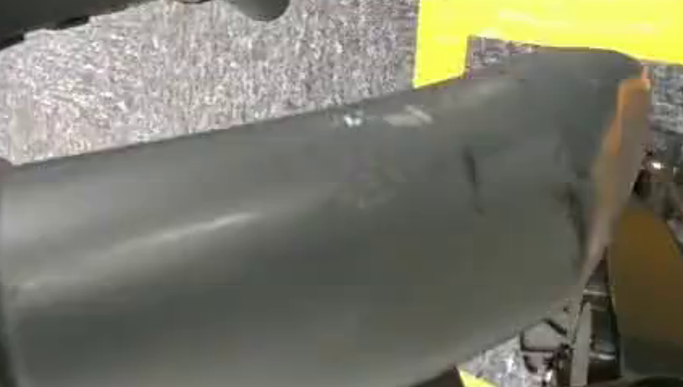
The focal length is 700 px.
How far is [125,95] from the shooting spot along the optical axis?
1130 millimetres

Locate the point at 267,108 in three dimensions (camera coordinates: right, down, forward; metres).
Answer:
(-0.099, -0.114, 0.937)

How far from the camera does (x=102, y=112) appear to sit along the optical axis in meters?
1.18

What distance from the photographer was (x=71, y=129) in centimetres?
124.8

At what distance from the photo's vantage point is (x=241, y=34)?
93.8cm

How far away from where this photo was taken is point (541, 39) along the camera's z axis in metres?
0.65

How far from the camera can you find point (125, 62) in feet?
3.65

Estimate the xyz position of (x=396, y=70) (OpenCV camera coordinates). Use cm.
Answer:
(6.3, -14.1, 79.0)

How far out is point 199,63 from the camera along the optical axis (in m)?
1.00

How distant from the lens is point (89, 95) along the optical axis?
1196mm

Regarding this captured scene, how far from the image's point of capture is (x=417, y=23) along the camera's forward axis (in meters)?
0.75
